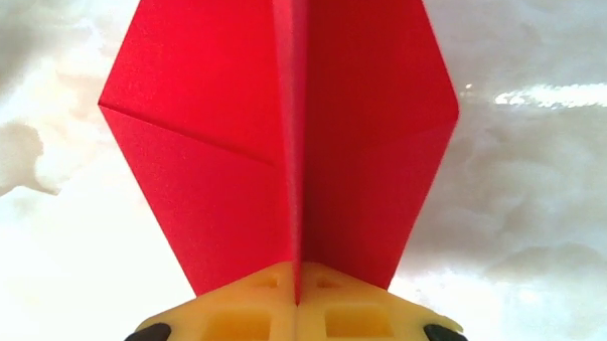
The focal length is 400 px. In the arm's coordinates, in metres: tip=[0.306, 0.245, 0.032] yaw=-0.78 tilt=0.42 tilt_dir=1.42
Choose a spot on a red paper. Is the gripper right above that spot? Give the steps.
Red paper: at (280, 107)
Where the gripper would land: (319, 243)
Offset right in the picture ≈ -0.007 m
Offset up in the picture ≈ 0.041 m
Picture right, in the arm's axes = (cos(yaw), sin(yaw)) = (cos(-0.78), sin(-0.78)) = (0.711, -0.703)
Picture up, in the arm's axes = (-sin(yaw), cos(yaw)) = (0.703, 0.711)
Move = offset right * picture right + offset up * picture up = -0.007 * (0.711, -0.703) + 0.041 * (0.703, 0.711) = (0.024, 0.034) m
Target = tip + move = (0.306, 0.245) + (0.024, 0.034) = (0.330, 0.279) m
Distance to move = sqrt(0.024^2 + 0.034^2) = 0.042 m
Lined up (within 0.02 m)? 0.042 >= 0.02, so no
